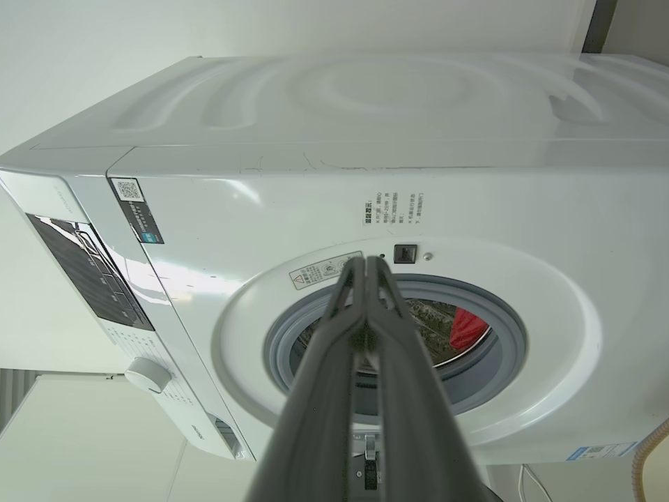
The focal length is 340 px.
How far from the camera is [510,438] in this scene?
0.533 meters

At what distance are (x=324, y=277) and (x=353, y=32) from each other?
0.621 metres

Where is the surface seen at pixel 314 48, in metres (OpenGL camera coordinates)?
(-0.044, 0.443, -0.746)

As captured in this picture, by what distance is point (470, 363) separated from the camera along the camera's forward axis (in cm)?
52.4

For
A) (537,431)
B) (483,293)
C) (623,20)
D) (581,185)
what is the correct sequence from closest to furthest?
(581,185) → (483,293) → (537,431) → (623,20)

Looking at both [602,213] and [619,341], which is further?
[619,341]

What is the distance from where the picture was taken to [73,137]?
13.53 inches

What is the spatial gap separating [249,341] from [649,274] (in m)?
0.438

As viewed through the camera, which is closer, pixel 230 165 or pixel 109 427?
pixel 230 165

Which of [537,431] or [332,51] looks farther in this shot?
[332,51]

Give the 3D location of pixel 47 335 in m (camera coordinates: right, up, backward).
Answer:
(-1.008, -0.295, -1.248)

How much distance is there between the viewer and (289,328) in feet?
1.318

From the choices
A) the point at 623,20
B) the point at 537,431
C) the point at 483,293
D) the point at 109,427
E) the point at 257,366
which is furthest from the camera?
the point at 109,427

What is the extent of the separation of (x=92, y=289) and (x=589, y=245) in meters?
0.487

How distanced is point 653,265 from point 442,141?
0.793 ft

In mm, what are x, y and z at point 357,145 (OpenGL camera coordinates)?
(20, 95, -306)

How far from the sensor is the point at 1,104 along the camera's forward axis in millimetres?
863

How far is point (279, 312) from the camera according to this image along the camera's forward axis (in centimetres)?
38.6

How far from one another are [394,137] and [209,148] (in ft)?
0.555

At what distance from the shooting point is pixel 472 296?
0.357 meters

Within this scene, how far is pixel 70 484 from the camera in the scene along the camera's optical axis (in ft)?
3.475

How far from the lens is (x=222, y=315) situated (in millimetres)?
377

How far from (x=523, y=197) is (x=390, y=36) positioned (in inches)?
24.23
